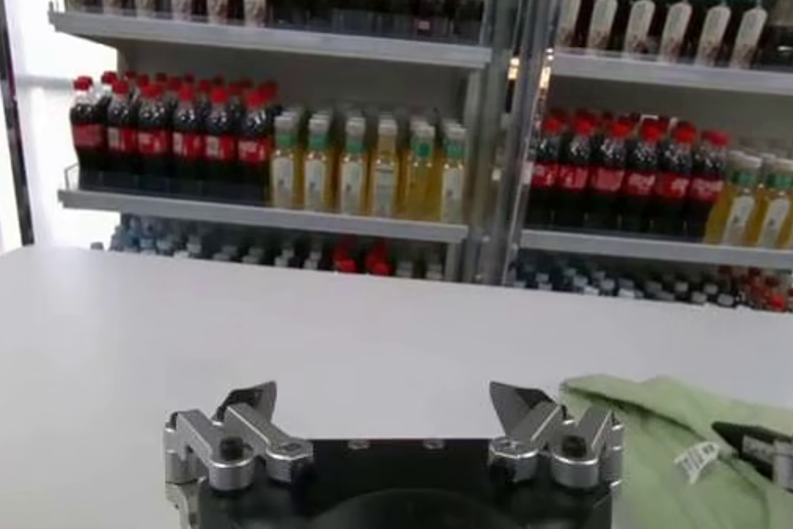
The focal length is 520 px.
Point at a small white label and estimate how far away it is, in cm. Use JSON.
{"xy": [771, 224], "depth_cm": 111.3}
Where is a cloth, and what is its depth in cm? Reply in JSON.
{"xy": [733, 510], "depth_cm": 30.8}
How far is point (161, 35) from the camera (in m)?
1.039
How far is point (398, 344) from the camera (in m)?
0.469
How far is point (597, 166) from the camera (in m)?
1.108
